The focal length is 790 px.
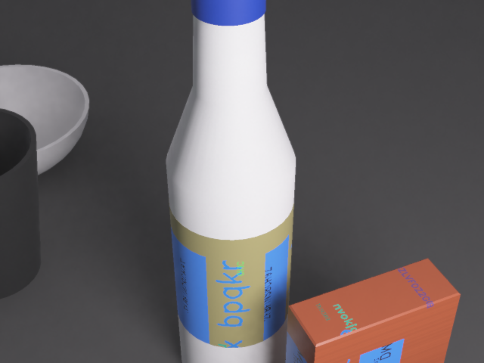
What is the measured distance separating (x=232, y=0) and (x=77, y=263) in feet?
0.86

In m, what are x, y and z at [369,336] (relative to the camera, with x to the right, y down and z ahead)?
(0.057, 0.069, 0.352)

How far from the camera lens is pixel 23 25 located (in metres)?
0.76

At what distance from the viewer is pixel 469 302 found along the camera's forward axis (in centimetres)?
48.2

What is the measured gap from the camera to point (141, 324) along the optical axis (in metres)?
0.47

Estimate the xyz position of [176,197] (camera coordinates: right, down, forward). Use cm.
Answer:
(-3.0, 0.7, 35.9)

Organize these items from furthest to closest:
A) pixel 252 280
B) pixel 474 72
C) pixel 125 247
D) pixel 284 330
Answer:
pixel 474 72, pixel 125 247, pixel 284 330, pixel 252 280

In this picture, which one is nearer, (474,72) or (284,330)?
(284,330)

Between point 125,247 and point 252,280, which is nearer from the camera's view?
point 252,280

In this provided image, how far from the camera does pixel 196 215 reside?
0.35 m

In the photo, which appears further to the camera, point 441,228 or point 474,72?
point 474,72

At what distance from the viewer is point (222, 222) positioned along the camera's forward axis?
0.35 metres

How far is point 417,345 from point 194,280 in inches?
4.34

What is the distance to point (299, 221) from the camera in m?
0.54

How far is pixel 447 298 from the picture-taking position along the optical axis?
1.185ft

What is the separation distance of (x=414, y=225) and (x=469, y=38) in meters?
0.28

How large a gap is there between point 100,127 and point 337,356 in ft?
1.11

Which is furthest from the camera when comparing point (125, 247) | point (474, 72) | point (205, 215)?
point (474, 72)

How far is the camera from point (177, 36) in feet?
2.44

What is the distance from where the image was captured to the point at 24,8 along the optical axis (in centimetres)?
79.0

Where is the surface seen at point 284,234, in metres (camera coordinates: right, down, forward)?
(0.020, 0.025, 0.374)

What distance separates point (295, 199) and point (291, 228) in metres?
0.18

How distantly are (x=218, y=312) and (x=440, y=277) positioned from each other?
4.25 inches
